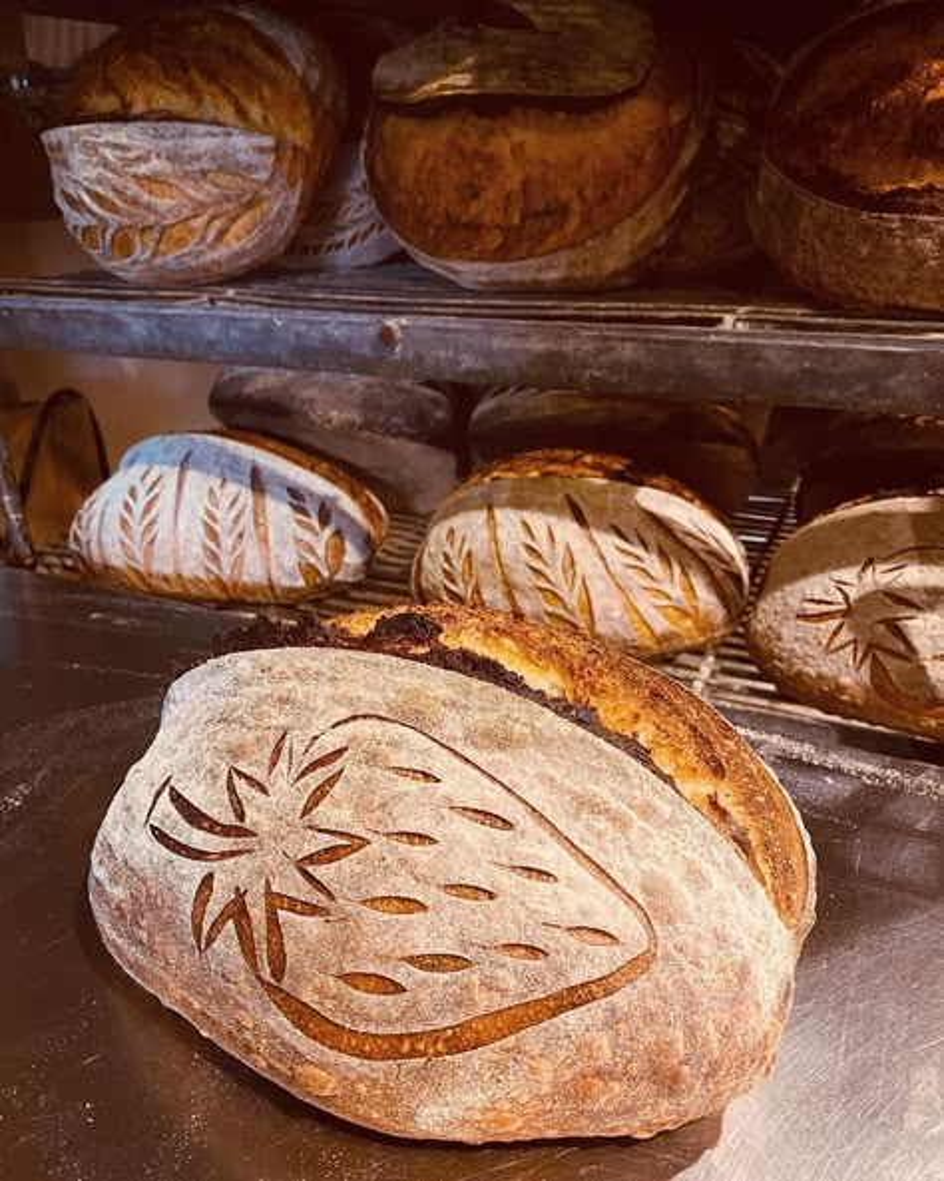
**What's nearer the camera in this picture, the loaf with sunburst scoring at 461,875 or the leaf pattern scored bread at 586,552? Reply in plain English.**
Of the loaf with sunburst scoring at 461,875 and the leaf pattern scored bread at 586,552, the one in front from the camera's view is the loaf with sunburst scoring.

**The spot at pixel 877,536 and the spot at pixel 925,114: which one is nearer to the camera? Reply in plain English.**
Measured from the camera, the closer of the spot at pixel 877,536 and the spot at pixel 925,114 is the spot at pixel 925,114.

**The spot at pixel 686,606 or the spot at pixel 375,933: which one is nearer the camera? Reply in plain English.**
From the camera's viewpoint, the closer of the spot at pixel 686,606 and the spot at pixel 375,933 is the spot at pixel 375,933.

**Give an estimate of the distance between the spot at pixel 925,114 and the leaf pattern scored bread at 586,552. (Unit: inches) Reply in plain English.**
The direct distance between the spot at pixel 925,114 and the leaf pattern scored bread at 586,552 works out to 12.1 inches.

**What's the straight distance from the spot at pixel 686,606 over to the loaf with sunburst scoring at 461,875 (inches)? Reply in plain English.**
The estimated distance from the loaf with sunburst scoring at 461,875 to the spot at pixel 686,606 is 14.4 inches.

